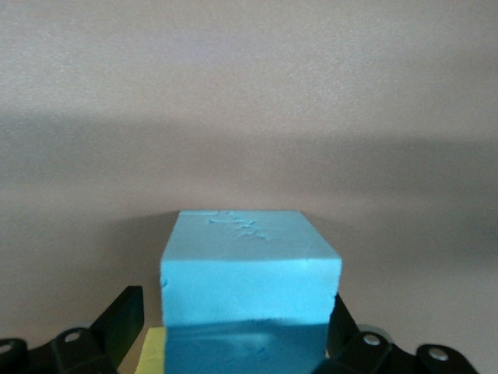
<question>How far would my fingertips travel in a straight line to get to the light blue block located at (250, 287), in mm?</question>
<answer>Around 67 millimetres.</answer>
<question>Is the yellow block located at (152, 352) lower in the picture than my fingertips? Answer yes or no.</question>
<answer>Yes.</answer>
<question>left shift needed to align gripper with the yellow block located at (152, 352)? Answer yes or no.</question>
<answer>Yes.</answer>
